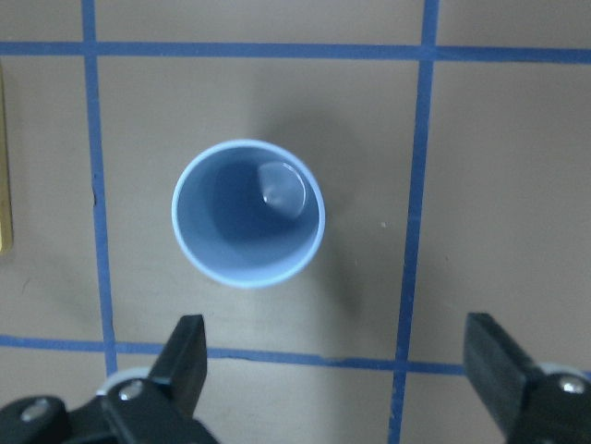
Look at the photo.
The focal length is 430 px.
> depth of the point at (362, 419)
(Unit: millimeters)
~354 mm
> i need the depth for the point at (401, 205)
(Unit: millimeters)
~319 mm
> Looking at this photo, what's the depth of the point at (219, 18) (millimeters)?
~304 mm
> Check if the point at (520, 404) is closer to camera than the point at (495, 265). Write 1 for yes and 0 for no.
1
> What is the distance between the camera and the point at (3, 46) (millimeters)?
~320 mm
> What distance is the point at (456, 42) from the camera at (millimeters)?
~295 mm
